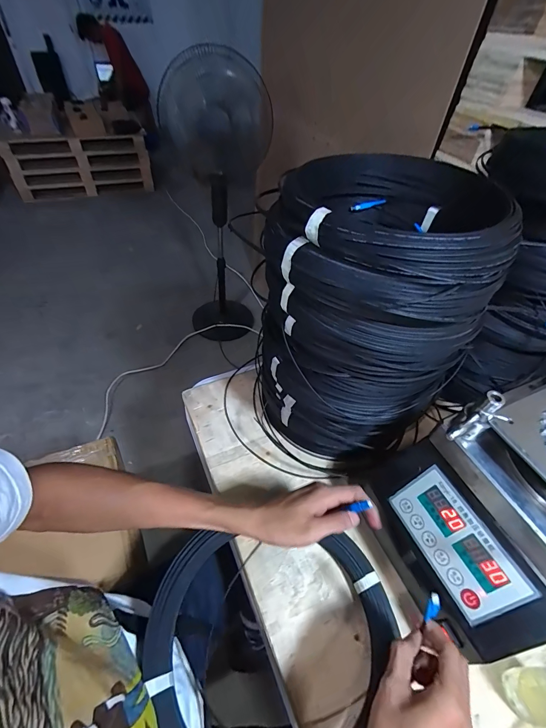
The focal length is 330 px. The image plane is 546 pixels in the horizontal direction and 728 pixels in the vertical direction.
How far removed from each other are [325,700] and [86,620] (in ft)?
1.008

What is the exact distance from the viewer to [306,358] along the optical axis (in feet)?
1.489

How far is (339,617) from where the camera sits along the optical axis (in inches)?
17.89

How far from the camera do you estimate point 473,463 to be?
0.374 meters

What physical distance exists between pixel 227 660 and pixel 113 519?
83.8cm

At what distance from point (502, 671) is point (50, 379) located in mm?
2012

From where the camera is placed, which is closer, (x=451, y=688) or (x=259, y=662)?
(x=451, y=688)

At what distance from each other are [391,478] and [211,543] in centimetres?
28.0

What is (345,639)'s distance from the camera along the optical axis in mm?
438

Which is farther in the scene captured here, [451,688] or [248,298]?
[248,298]

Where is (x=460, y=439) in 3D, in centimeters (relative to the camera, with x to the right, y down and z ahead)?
(22.4, 9.0, 39.2)

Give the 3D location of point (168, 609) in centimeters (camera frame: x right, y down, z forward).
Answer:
(-13.4, 31.5, 41.9)

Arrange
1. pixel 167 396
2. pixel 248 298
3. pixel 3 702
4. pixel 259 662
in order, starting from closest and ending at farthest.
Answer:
pixel 3 702, pixel 259 662, pixel 167 396, pixel 248 298

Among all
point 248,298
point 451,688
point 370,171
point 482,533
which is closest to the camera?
point 451,688

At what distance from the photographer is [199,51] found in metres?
1.085

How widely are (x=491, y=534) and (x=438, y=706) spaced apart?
16.9 centimetres

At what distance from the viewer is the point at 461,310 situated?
1.147 ft

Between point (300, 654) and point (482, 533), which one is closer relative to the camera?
point (482, 533)

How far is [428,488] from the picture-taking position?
0.422 metres

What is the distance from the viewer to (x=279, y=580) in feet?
1.575

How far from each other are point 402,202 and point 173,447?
138.4cm

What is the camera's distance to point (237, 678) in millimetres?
1066

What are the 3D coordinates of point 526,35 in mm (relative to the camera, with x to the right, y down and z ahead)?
(537, -698, 694)
